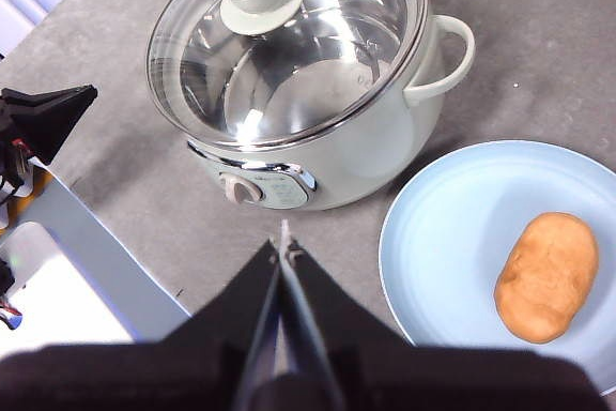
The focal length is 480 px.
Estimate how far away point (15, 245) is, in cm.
60.9
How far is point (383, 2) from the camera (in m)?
0.435
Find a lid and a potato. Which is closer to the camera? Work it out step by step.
Lid: at (248, 54), depth ≈ 50.7 cm
Potato: at (545, 278), depth ≈ 31.7 cm
Depths: 31.7 < 50.7
Closer to the camera: potato
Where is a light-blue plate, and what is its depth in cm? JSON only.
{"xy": [456, 222], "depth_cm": 40.5}
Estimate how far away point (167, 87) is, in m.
0.435
